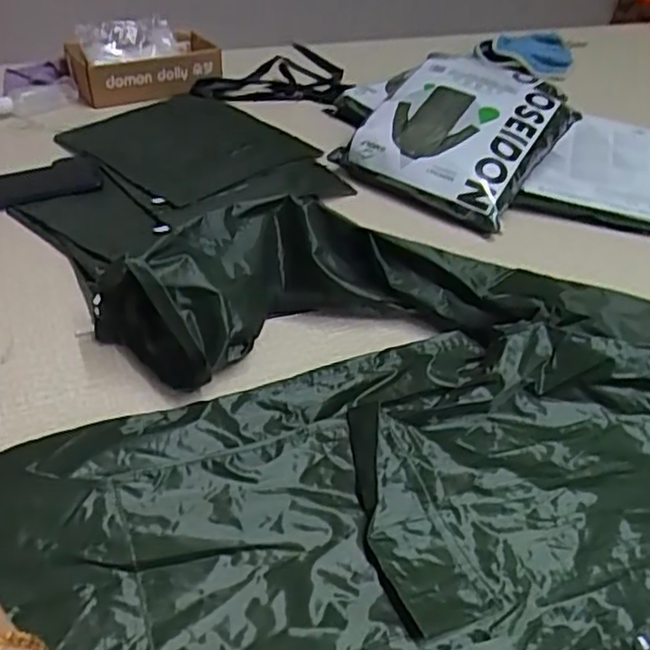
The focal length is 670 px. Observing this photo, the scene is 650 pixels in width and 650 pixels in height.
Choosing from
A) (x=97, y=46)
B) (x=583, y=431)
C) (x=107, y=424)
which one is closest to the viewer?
(x=107, y=424)

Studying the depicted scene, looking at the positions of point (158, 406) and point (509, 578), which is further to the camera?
point (158, 406)

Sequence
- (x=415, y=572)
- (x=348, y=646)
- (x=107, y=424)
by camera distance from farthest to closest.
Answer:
(x=107, y=424) → (x=415, y=572) → (x=348, y=646)

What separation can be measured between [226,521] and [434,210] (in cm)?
54.8

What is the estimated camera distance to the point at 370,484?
1.748ft

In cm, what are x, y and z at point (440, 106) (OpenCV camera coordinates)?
(17.3, -32.7, 100.0)

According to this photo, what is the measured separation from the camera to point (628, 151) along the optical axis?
45.24 inches

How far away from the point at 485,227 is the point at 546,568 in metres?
0.503

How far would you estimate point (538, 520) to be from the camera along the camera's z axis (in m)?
0.521

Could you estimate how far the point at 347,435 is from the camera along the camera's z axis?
561 millimetres

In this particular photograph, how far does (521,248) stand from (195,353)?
505mm

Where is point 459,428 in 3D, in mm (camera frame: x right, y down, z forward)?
(121, 93, 597)

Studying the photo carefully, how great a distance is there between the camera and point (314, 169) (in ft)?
3.163

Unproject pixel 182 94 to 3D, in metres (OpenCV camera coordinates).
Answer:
(-0.236, -0.382, 1.105)

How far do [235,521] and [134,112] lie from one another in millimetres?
778

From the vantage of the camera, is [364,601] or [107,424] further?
[107,424]

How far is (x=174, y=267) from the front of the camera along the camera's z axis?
58.0 cm

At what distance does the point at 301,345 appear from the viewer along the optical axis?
26.26 inches

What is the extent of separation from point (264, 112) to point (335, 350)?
613 mm

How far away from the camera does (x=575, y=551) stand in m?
0.503

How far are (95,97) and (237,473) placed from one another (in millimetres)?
736

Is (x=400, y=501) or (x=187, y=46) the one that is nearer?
(x=400, y=501)

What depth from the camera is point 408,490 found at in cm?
53.1
